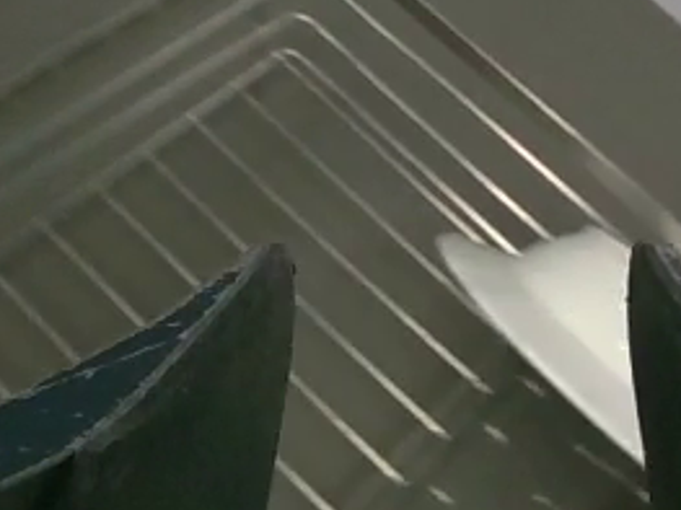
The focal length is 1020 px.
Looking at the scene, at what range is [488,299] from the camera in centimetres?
39.0

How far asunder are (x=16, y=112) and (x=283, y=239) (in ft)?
0.49

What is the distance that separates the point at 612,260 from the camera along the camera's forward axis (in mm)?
407

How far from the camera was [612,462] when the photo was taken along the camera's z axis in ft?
1.69

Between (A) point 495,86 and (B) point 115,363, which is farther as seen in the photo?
(A) point 495,86

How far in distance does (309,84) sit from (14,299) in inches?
7.56

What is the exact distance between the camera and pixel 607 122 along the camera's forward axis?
60.7cm

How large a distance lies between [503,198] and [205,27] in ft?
0.64

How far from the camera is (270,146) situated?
553 millimetres

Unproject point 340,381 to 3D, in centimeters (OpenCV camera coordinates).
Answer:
(0.1, 6.0, 50.6)

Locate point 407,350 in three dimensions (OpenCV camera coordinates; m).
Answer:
(0.035, 0.047, 0.518)

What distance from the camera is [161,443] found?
0.299 ft

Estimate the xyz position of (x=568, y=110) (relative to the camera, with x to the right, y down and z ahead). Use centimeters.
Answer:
(13.9, -8.8, 60.4)

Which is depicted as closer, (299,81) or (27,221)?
(27,221)

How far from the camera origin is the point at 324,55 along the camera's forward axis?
23.05 inches

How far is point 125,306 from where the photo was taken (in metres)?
0.50

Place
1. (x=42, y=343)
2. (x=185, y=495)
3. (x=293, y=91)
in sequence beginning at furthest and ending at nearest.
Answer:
(x=293, y=91) → (x=42, y=343) → (x=185, y=495)

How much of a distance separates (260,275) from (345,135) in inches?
17.36

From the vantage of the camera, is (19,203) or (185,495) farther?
(19,203)

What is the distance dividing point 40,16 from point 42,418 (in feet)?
1.67

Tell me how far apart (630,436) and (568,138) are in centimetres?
29.0

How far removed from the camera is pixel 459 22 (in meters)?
0.62

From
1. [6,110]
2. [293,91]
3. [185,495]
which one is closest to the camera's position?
[185,495]
